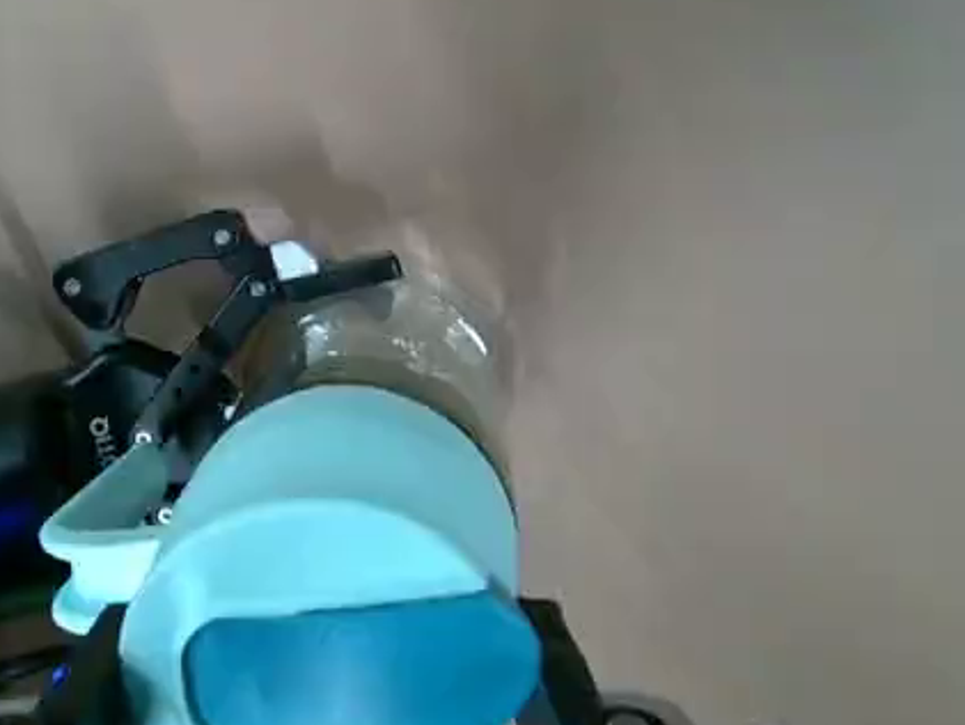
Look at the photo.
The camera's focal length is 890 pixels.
[request] What is the separation between the fingertips and the lid at pixel [335, 519] (cm)? Reply in plain English.
[reply] Distance from the fingertips to the lid at pixel [335, 519]: 4.3 cm.
